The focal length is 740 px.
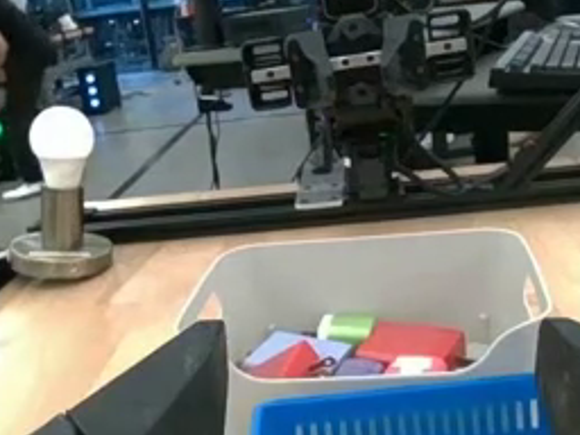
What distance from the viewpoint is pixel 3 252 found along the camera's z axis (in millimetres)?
719

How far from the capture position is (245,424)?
1.295 ft

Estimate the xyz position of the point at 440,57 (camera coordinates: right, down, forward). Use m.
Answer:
(0.122, -0.129, 0.591)

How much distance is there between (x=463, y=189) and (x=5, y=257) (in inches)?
17.95

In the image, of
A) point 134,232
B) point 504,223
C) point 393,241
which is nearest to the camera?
point 393,241

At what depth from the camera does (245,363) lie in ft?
1.47

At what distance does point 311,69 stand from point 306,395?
0.30m

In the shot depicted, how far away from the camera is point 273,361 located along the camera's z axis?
1.380ft

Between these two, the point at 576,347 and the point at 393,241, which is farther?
the point at 393,241

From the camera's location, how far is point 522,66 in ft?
3.08

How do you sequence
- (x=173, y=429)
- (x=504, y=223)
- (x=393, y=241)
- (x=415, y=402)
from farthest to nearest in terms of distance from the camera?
(x=504, y=223)
(x=393, y=241)
(x=415, y=402)
(x=173, y=429)

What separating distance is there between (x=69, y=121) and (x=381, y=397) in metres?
0.45

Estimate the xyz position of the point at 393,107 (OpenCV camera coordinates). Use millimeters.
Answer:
(104, -110, 732)

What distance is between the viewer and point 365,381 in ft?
1.17

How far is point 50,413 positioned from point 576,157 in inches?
25.16

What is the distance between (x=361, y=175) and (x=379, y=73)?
0.19m

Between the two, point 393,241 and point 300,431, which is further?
point 393,241

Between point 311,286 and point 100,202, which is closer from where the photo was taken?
point 311,286

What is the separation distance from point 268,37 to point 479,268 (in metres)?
0.27

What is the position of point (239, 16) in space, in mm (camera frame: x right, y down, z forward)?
(-82, -326, 1198)

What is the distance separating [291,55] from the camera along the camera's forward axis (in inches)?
22.94

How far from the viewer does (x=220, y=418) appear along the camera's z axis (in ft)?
0.33

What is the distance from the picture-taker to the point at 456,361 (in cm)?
43.7
